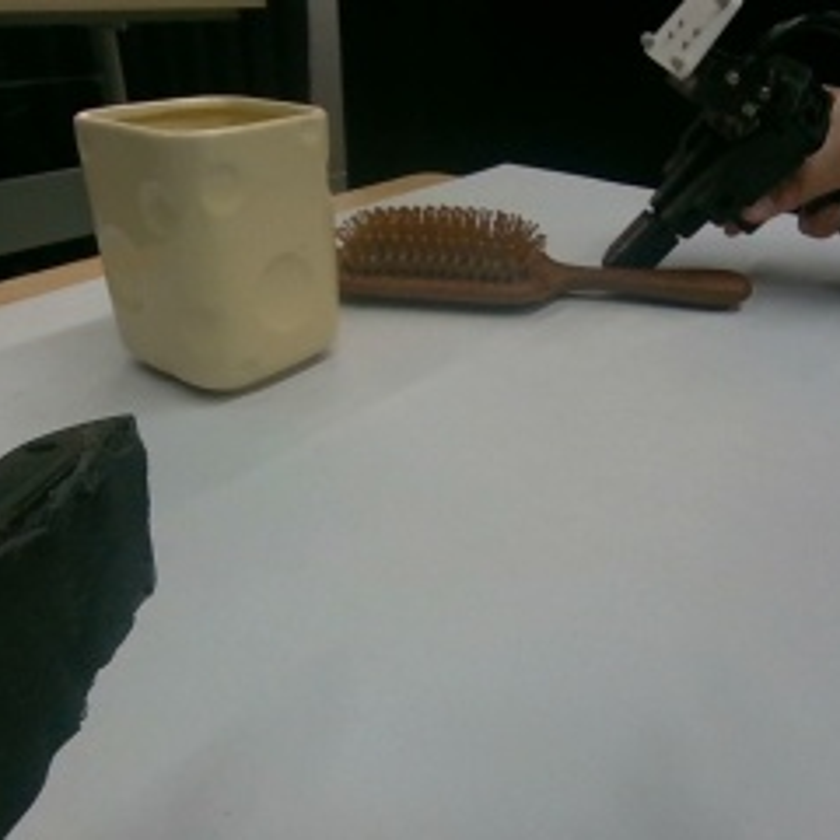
1. If the cup were nudged slightly to the left from the camera's view, would the cup and the hairbrush end up further apart or closer together?
further apart
2. In a horizontally mirrored copy of this shot, the hairbrush sits on which side of the cup, right or left?
left
3. To stretch a string straight from the camera to one object, which needs the shorter string, the cup or the hairbrush?
the cup
